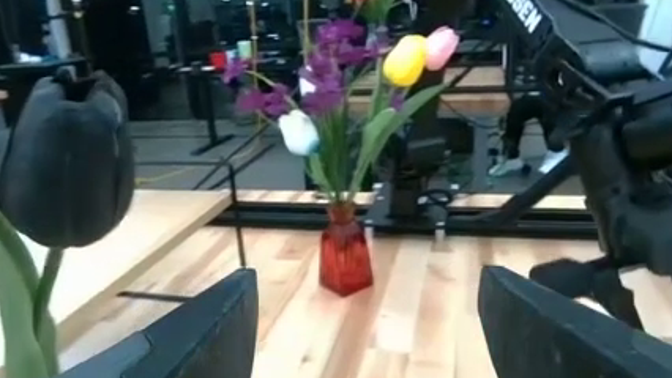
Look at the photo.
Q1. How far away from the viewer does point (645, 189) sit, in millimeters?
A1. about 404 mm

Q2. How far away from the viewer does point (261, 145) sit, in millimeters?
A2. about 4647 mm

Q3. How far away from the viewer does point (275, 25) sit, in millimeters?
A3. about 4806 mm

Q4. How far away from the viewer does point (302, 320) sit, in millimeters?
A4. about 580 mm

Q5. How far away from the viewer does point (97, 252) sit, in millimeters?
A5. about 431 mm

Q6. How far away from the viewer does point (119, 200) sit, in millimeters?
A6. about 135 mm

